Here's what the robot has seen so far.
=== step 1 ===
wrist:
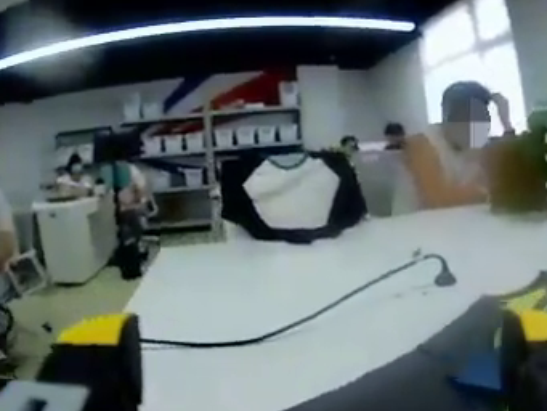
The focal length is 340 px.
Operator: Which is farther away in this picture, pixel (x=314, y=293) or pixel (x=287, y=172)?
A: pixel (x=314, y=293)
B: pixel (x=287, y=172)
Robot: B
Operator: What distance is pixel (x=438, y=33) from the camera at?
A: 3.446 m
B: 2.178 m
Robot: A
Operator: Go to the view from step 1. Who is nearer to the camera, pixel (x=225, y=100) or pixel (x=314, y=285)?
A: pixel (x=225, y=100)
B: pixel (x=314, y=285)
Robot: B
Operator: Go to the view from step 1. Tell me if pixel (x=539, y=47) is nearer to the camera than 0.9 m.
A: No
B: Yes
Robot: A
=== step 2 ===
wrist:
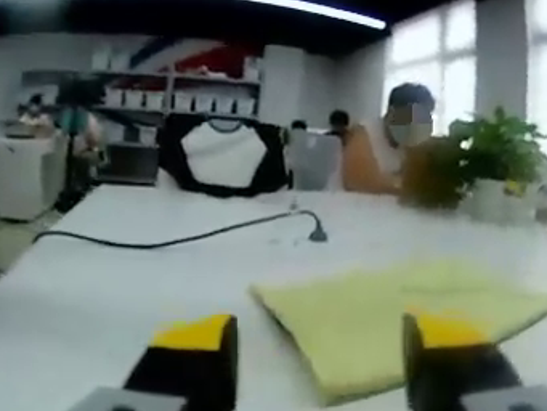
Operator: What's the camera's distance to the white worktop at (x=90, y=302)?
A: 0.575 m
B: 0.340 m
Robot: B
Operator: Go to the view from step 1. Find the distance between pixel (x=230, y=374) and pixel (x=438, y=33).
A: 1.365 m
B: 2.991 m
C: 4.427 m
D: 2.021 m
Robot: C
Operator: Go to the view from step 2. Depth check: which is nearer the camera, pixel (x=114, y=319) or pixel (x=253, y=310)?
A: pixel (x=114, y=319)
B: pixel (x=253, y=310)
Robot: A
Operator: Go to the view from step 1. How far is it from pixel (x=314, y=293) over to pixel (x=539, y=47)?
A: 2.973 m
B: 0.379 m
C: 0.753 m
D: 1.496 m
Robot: A
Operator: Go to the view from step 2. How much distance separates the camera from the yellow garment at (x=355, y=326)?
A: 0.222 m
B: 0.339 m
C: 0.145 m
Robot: B
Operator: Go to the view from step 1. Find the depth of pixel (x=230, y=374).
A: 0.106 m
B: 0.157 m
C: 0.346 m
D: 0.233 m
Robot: C
